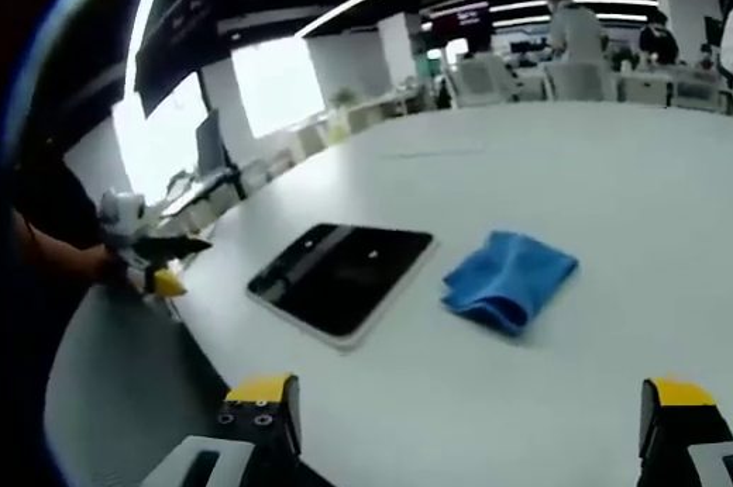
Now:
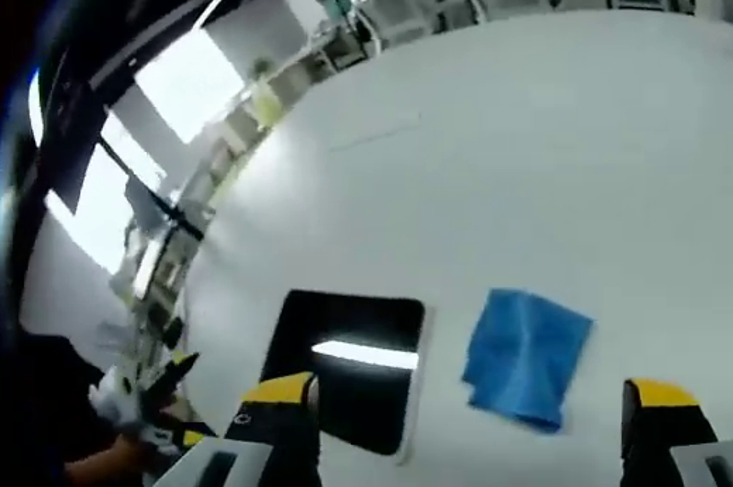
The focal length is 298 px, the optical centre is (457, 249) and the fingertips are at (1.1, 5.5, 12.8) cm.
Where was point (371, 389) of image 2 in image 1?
[352, 285]
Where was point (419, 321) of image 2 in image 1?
[423, 246]
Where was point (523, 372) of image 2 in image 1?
[501, 278]
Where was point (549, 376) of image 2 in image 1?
[528, 295]
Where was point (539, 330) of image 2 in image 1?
[524, 255]
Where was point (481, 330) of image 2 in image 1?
[473, 254]
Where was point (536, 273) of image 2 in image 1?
[537, 233]
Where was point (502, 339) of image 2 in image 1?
[489, 259]
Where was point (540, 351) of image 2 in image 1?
[523, 274]
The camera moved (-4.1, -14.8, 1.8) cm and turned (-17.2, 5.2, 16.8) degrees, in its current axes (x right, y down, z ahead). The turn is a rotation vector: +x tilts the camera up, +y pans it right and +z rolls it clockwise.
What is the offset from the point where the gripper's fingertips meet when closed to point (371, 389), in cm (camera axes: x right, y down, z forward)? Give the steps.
In image 1: (352, 285)
Lens distortion: too large to triangulate
Depth ≈ 25.4 cm
Right of the camera ≈ -8.2 cm
Down from the camera ≈ 13.4 cm
Offset = (right, down, depth) - fingertips = (-8.2, 13.4, 25.4) - (1.1, 5.5, 12.8) = (-9.3, 7.9, 12.6) cm
Between the fingers? no
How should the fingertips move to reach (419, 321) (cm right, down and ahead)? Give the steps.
In image 1: (423, 246)
Lens distortion: small
Corrected for the turn = (423, 246) rotated by (17.2, -5.2, -16.8) degrees = (380, 169)
Parallax in y = 169 - 321 = -152 px
Pixels from centre = 169 - 249 = -80 px
Depth = (focal length · move down - pixels from centre · move ahead) / parallax = (298 · (-14.8) - (-80) · 1.8) / (-152) = (-4410.4 - (-144)) / (-152) = -4266.4 / (-152) = 28.1 cm
Right of the camera ≈ -3.7 cm
Down from the camera ≈ 7.0 cm
Offset = (right, down, depth) - fingertips = (-3.7, 7.0, 28.1) - (1.1, 5.5, 12.8) = (-4.8, 1.5, 15.3) cm
Between the fingers? no
